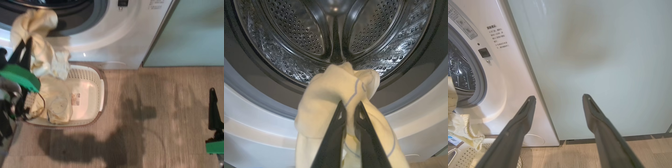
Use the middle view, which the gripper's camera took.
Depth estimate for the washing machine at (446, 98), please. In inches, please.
approximately 8.3 in
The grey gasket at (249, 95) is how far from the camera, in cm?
approximately 19.9 cm
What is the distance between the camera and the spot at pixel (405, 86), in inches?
approximately 8.3 in
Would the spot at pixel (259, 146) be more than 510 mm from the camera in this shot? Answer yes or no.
no
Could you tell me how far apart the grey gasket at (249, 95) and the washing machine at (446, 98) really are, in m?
approximately 0.325 m
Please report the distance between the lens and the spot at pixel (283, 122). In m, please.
approximately 0.248 m
